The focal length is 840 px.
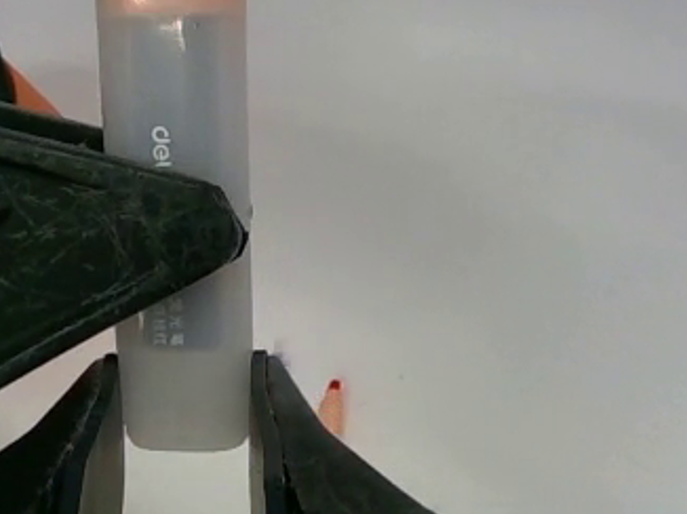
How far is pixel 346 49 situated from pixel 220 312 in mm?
350

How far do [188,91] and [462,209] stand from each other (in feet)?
0.914

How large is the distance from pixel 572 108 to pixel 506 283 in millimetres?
90

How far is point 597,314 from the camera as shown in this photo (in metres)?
0.353

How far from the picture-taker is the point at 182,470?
38.1 centimetres

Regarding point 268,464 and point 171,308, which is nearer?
point 268,464

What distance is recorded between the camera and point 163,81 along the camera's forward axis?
0.415 ft

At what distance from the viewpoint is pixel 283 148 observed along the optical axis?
0.448 meters

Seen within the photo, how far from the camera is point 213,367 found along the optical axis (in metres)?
0.138

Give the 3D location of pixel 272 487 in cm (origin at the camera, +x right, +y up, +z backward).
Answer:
(-0.8, -2.5, -9.1)

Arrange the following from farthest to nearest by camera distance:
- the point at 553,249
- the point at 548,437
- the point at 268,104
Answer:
the point at 268,104 → the point at 553,249 → the point at 548,437

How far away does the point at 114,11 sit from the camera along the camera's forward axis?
0.412ft

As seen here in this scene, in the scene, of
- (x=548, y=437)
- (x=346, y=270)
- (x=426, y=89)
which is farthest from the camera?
(x=426, y=89)

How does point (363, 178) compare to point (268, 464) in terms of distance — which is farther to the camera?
point (363, 178)

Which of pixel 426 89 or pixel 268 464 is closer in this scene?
pixel 268 464

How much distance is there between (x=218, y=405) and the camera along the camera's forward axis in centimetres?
13.9

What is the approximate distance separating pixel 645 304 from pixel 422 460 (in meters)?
0.108

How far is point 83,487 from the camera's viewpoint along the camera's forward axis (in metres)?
0.090

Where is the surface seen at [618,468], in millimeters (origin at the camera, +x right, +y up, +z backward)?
(101, -79, -324)

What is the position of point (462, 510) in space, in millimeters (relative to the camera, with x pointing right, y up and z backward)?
(46, -100, -335)

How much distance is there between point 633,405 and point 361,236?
0.141m

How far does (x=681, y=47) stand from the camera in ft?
1.299

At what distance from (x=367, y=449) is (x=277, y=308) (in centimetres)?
8.4
